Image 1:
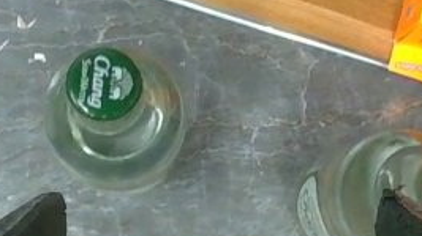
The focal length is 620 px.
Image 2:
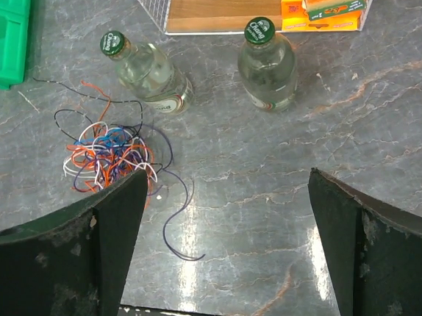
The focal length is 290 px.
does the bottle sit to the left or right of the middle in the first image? left
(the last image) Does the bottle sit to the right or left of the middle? left
